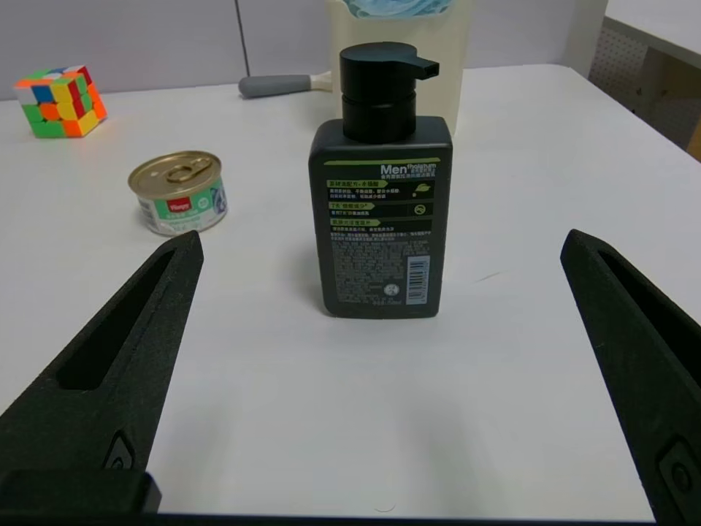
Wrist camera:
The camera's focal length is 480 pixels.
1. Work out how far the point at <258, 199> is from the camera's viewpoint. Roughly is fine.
374 mm from the camera.
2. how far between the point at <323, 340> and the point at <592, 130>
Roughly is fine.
About 353 mm apart.
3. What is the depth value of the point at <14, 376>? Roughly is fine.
Close to 242 mm.
